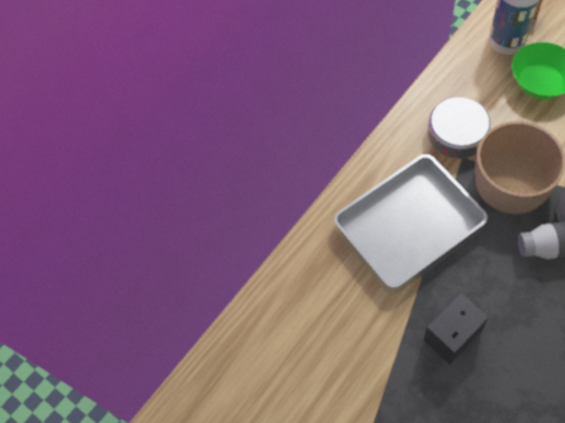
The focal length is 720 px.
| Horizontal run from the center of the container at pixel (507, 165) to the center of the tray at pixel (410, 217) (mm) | 157 |
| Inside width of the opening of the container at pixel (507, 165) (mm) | 104 |
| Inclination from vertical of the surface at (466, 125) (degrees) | 90 |
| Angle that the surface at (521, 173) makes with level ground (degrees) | 0 |
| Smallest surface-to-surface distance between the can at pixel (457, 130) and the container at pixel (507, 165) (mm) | 7 |
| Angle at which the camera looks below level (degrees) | 63 |
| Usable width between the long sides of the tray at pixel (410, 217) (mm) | 122 |
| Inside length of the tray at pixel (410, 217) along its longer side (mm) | 157 |
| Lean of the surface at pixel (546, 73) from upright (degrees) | 89 |
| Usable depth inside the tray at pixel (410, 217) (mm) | 23 |
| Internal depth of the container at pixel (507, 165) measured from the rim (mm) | 62 |
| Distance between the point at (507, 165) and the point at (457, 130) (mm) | 85 |
